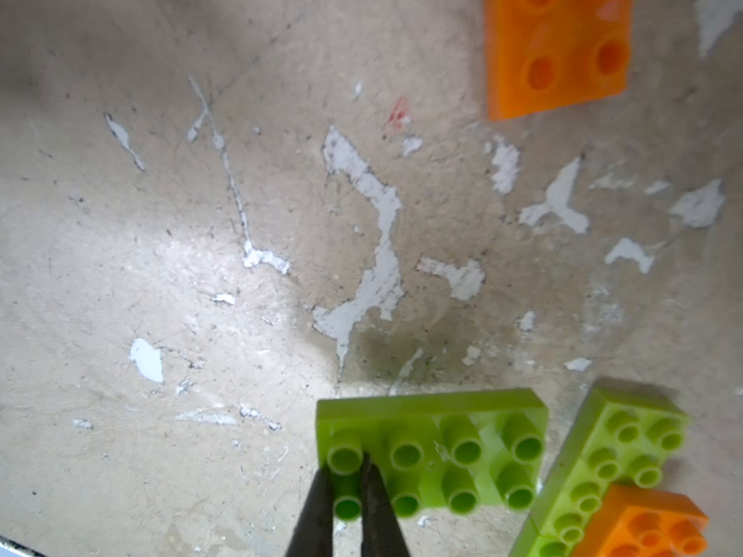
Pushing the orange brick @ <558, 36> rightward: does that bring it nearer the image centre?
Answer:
no
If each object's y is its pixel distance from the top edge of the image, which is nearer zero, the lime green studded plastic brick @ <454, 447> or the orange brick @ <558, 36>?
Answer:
the orange brick
